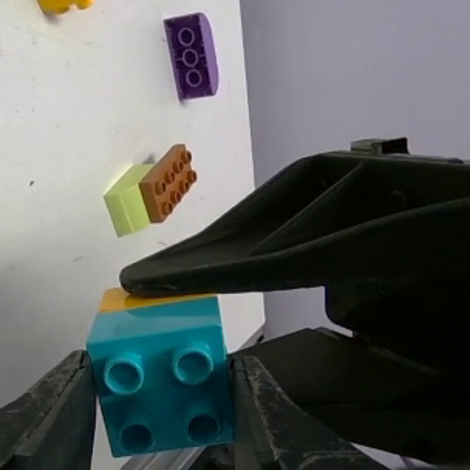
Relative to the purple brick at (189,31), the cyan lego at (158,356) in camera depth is closer.
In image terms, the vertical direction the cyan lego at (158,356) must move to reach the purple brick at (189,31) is up.
